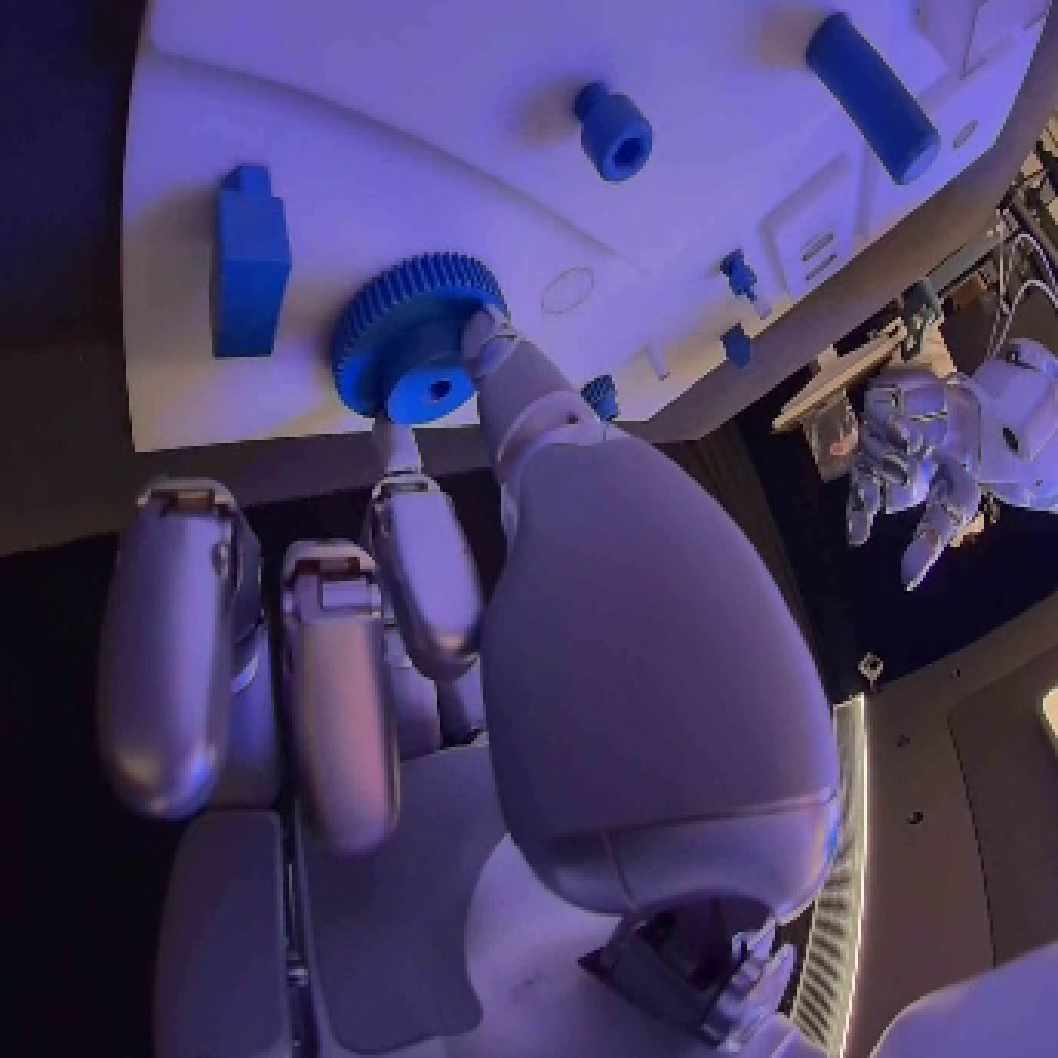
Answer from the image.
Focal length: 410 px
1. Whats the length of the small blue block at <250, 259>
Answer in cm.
3.1 cm
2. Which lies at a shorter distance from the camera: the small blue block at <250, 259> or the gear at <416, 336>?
the small blue block
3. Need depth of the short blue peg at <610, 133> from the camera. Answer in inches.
2.5 in
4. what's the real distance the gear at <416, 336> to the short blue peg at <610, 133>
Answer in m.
0.070 m
